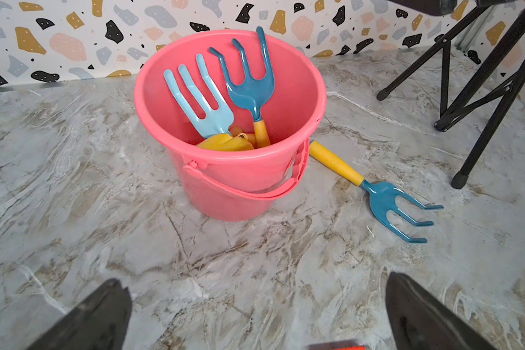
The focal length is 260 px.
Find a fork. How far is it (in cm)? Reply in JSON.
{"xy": [250, 94], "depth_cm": 37.7}
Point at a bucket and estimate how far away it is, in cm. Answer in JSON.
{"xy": [232, 183], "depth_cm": 27.0}
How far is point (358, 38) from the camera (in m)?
0.678
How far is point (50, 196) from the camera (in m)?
0.387
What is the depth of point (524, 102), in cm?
65.3
